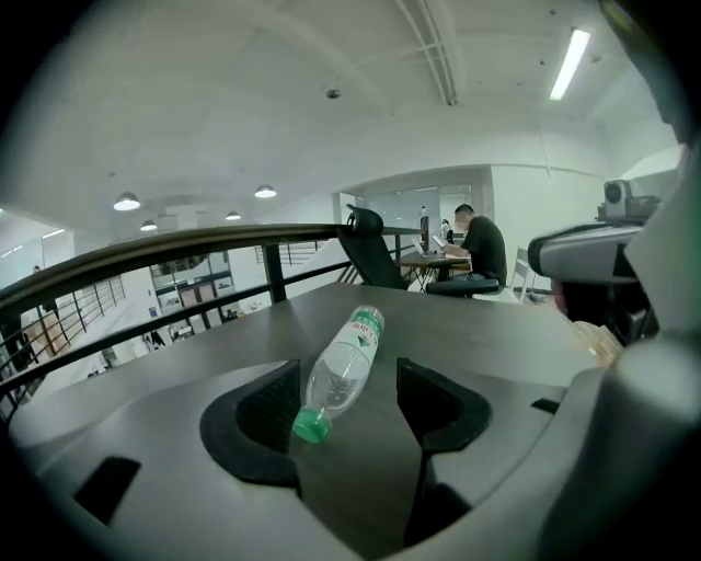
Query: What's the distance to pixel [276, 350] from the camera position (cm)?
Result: around 28.6 cm
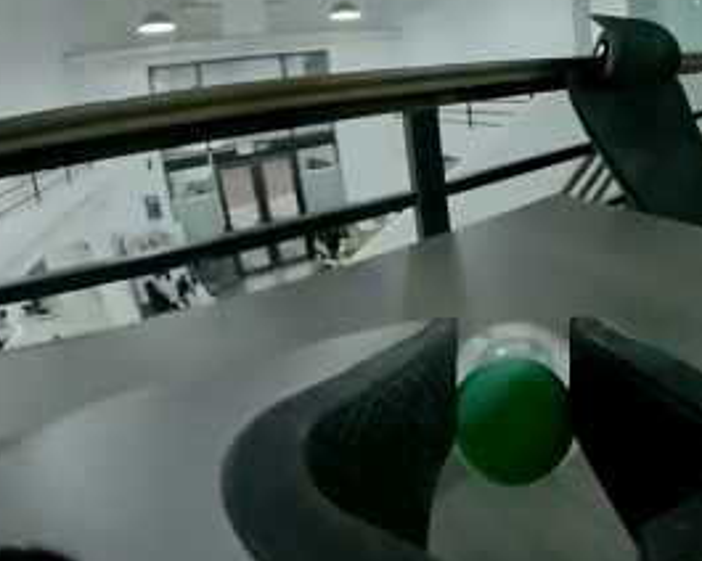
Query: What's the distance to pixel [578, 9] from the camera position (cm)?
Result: around 319.8 cm
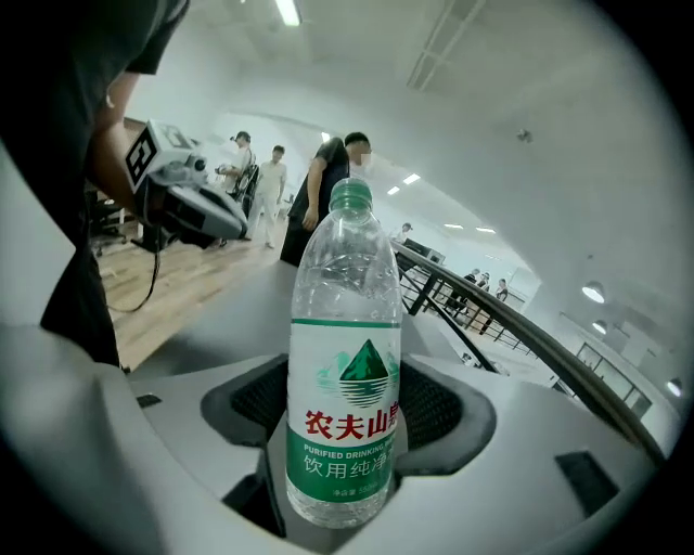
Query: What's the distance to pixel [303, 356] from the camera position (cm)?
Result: around 8.4 cm
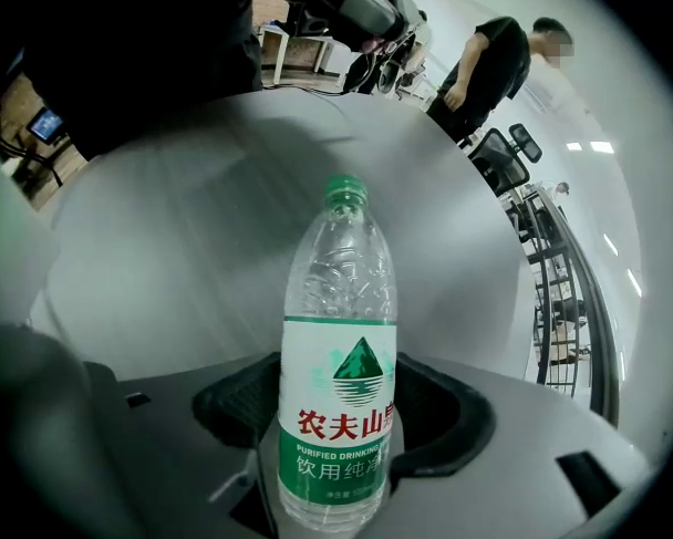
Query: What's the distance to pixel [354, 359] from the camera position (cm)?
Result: around 6.7 cm
